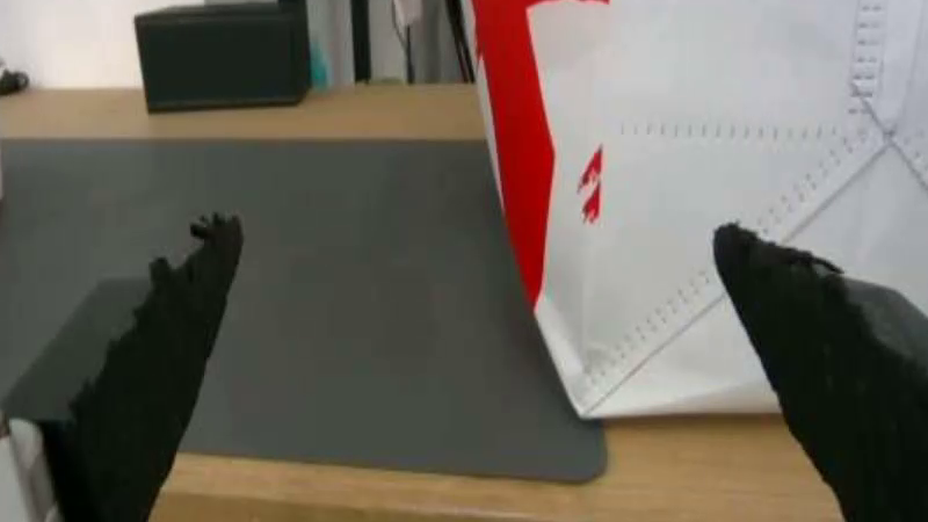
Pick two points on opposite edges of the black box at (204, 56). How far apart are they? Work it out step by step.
True span: about 22.3 cm
Edges: (140, 60), (309, 50)
Span in pixels = sqrt((309 - 140)^2 + (60 - 50)^2) = 169 px
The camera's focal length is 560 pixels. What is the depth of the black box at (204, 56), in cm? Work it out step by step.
Depth = focal length * true span / span in pixels = 560 * 22.3 / 169 = 73.9 cm
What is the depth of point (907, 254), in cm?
24.3
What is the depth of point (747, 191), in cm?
24.2
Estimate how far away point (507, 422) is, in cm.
29.6
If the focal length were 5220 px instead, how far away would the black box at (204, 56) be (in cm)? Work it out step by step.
Depth = focal length * true span / span in pixels = 5220 * 22.3 / 169 = 688.8 cm
